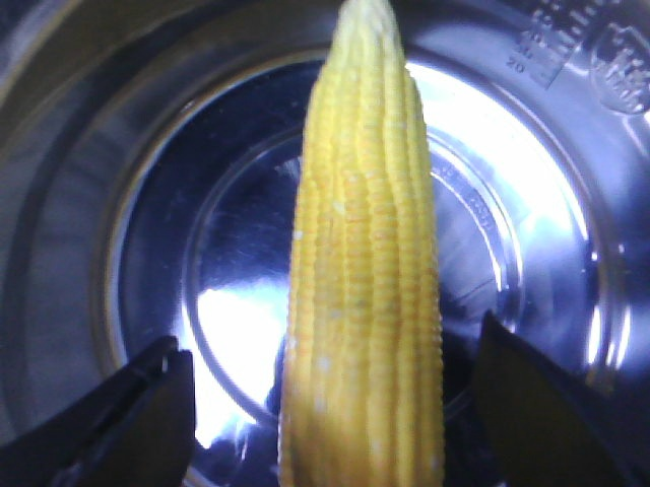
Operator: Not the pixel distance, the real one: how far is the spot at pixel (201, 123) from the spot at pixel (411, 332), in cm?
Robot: 12.6cm
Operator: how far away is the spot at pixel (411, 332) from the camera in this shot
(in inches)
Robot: 4.4in
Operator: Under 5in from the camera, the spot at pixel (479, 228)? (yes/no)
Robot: no
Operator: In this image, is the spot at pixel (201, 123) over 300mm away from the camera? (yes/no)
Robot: no
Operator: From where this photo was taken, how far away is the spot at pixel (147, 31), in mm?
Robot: 161mm
